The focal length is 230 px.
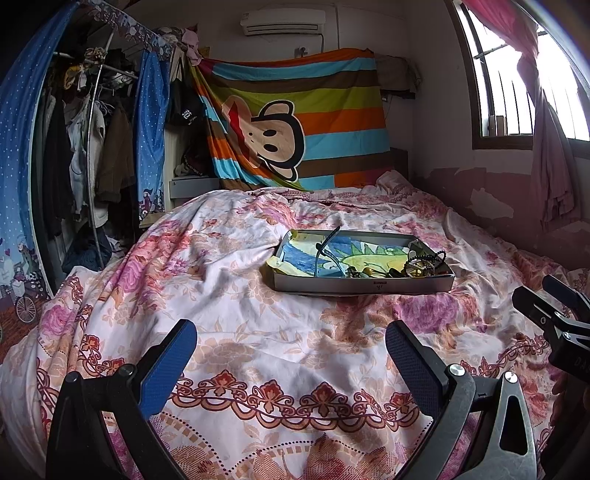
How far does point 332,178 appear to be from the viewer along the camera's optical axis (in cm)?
173.3

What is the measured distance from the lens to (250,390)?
0.172 metres

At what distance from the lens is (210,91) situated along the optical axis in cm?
127.8

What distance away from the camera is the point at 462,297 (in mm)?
322

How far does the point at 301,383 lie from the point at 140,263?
395mm

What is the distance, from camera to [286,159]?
64.91 inches

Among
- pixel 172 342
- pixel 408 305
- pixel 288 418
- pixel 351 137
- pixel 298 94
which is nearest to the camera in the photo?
pixel 172 342

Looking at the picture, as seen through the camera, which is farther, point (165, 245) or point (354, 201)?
point (354, 201)

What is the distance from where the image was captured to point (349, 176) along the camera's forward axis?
67.39 inches

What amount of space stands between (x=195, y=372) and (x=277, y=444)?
10.1 centimetres

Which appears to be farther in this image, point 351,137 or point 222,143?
point 351,137

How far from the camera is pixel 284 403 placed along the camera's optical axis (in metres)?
0.172

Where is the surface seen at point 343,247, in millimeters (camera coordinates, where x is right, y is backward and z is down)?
(133, -568, -25)

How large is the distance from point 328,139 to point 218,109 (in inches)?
34.95

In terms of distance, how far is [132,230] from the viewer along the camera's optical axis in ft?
3.787

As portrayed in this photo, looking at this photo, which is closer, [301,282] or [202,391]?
[202,391]

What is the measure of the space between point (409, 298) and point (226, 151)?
4.630 feet

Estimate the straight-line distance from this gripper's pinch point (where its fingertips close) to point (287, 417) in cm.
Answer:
10.5

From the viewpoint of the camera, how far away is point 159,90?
880mm

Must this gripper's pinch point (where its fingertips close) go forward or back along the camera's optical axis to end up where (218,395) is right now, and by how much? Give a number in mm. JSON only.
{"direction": "forward", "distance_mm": 26}

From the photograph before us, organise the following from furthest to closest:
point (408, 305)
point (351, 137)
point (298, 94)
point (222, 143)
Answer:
point (351, 137) > point (298, 94) > point (222, 143) > point (408, 305)

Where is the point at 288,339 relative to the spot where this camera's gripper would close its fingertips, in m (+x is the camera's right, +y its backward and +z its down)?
(-0.003, -0.156, 0.074)

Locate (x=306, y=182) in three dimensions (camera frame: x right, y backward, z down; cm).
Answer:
(11.9, -169.7, -58.1)

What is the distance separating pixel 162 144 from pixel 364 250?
49.47 inches

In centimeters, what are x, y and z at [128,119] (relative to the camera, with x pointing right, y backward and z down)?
(-88.6, -82.4, -75.0)

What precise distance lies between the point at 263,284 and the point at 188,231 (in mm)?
263

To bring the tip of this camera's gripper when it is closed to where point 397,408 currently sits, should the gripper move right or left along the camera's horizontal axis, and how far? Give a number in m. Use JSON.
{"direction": "right", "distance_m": 0.107}
